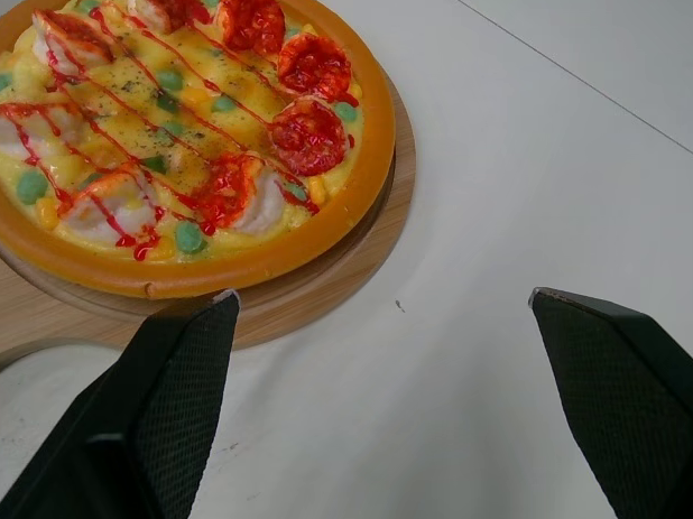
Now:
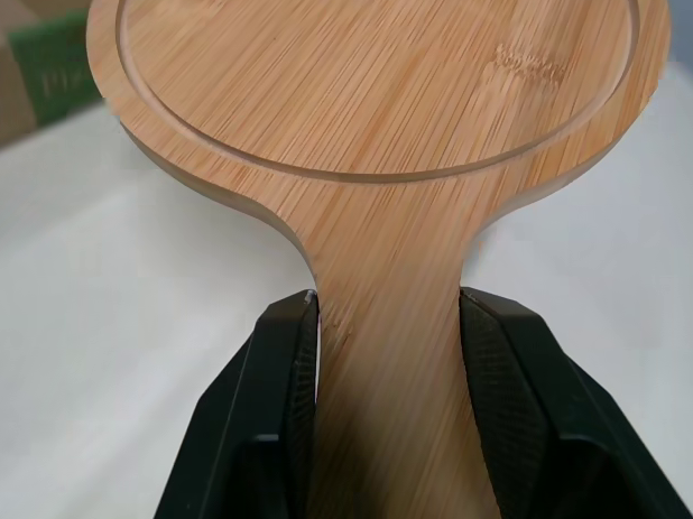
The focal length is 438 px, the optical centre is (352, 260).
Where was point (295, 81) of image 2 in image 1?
out of view
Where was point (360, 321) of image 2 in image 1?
out of view
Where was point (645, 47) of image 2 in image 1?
out of view
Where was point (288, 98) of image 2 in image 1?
out of view
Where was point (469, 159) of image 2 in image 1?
out of view
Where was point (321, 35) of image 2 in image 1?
out of view
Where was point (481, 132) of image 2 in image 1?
out of view
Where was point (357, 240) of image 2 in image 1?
out of view
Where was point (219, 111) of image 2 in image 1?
out of view
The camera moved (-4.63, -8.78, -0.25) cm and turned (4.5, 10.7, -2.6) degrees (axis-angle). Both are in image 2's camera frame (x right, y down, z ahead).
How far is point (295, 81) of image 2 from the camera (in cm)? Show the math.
In image 1: out of view, so can't triangulate
Depth by eye ~ 12.6 cm
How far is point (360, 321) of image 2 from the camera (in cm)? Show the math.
In image 1: out of view, so can't triangulate
Depth by eye ~ 9.4 cm
